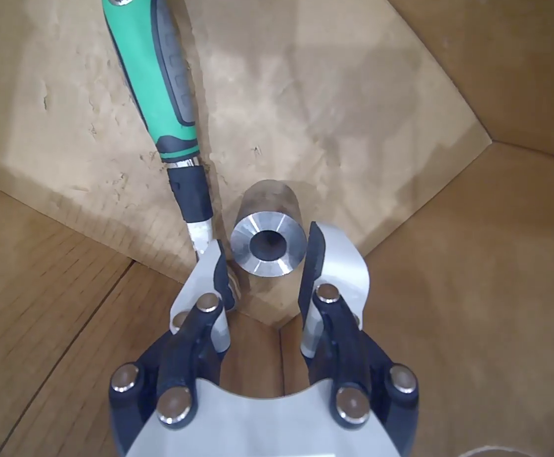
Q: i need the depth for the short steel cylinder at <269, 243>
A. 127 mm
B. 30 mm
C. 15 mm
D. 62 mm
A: A.
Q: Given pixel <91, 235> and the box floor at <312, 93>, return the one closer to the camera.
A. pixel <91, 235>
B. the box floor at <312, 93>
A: B.
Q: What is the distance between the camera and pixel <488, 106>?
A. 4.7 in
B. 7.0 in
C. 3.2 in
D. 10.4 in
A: A.
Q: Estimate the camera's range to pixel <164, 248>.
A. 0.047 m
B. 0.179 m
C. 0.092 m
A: B.
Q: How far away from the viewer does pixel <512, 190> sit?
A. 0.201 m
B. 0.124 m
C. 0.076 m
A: B.
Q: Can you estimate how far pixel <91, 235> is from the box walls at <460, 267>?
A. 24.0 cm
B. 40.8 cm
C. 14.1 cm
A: A.
